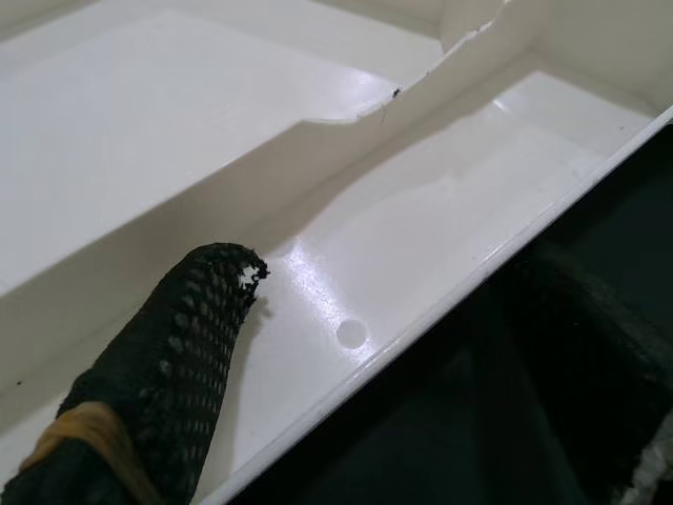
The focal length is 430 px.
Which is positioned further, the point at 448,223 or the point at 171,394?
the point at 448,223

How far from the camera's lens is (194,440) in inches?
2.54

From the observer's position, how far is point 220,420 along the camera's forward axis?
90 mm

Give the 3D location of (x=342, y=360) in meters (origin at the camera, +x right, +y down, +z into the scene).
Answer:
(0.001, 0.026, 0.096)

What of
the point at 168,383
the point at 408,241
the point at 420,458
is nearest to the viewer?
the point at 168,383

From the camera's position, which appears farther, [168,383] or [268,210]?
[268,210]

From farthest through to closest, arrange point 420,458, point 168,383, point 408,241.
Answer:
point 408,241 → point 420,458 → point 168,383

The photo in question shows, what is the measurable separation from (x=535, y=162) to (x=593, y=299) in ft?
0.246

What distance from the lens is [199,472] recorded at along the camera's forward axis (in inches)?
2.61

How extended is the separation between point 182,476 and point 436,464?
51 mm

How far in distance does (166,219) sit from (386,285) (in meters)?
0.055

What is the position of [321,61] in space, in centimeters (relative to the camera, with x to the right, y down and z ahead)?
(-0.6, -6.5, 15.1)

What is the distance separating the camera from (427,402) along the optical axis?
0.310 ft

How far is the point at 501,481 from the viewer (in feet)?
0.266

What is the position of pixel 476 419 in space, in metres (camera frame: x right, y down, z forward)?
(0.030, 0.038, 0.090)

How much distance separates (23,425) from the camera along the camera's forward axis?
9.3 centimetres

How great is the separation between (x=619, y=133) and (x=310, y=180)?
0.330 feet

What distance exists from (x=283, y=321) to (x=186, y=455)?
43 millimetres

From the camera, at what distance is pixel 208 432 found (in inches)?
2.75

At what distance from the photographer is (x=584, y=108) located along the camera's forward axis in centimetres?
14.1

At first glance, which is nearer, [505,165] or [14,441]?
[14,441]

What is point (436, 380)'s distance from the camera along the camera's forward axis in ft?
0.320

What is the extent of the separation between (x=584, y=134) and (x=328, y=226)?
90 millimetres
